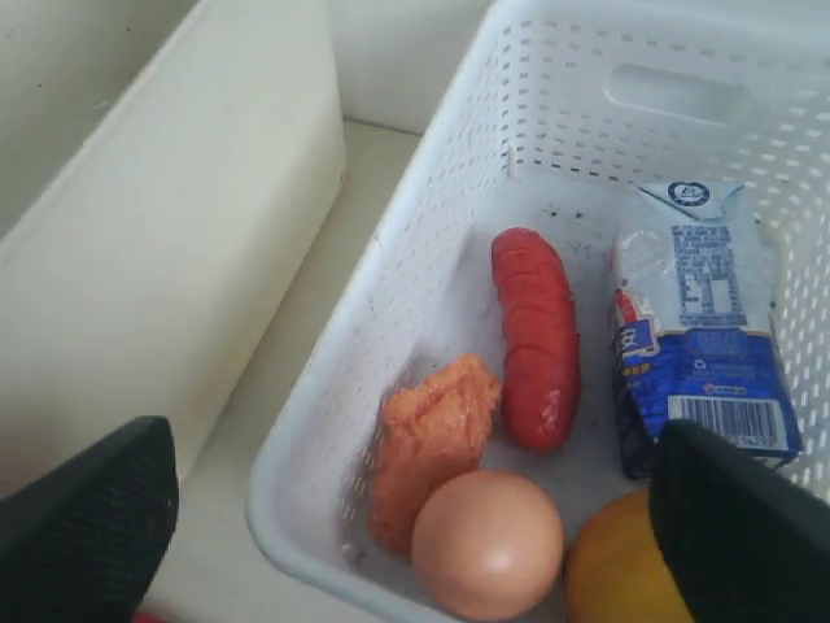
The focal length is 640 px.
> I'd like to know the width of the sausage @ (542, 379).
3 cm
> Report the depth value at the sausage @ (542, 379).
22 cm
